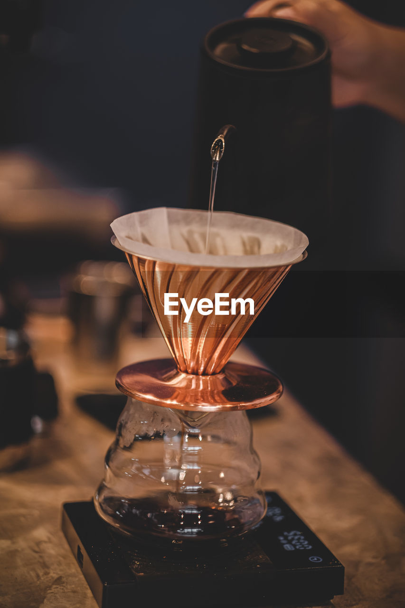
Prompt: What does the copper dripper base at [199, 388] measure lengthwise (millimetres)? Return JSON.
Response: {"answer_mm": 100}

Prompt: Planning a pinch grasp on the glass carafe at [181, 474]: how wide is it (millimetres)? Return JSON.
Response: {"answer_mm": 92}

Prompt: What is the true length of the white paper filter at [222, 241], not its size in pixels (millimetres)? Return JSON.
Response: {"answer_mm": 119}

